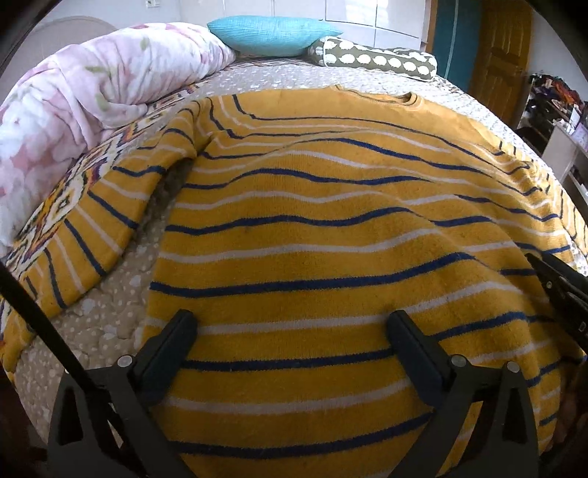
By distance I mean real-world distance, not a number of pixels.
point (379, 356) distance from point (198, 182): 16.6 cm.
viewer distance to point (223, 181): 15.8 cm.
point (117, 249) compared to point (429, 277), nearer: Point (429, 277).
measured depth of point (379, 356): 8.7 cm.
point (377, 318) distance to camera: 9.8 cm.
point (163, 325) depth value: 9.4 cm.
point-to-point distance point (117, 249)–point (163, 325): 7.7 cm.
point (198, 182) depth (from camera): 16.1 cm.
